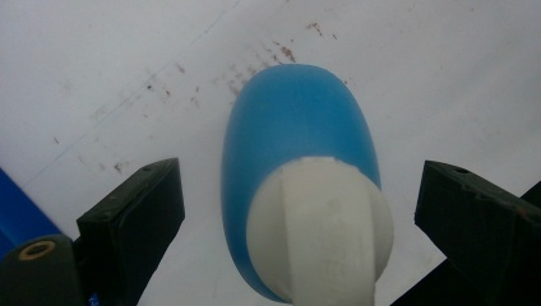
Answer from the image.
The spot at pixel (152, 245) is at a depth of 7.8 centimeters.
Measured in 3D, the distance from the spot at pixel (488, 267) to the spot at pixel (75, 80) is 29.6 centimeters.
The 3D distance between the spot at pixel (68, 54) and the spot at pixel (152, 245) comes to 24.1 centimeters.
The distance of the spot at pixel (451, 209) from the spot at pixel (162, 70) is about 23.5 centimeters.
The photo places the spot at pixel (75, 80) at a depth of 23.9 centimeters.
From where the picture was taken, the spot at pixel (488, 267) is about 6.9 centimeters away.
